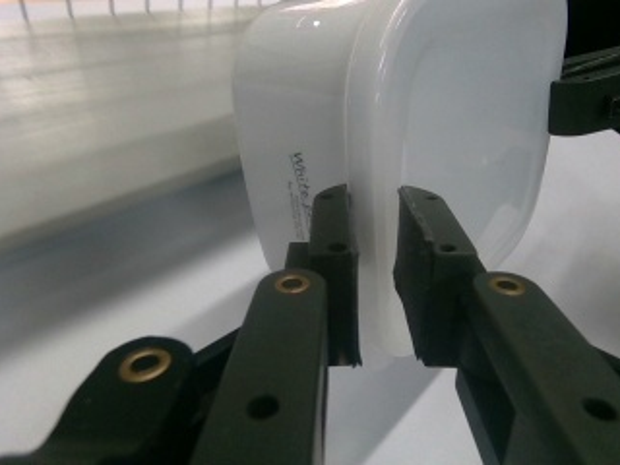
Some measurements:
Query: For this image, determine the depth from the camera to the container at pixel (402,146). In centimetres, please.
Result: 10.9
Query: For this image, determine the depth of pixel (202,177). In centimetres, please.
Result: 22.9
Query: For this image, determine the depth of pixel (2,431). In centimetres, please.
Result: 14.8
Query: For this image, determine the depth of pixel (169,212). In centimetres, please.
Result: 22.4
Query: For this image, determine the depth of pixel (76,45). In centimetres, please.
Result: 26.7
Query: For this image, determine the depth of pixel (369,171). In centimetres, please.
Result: 10.4
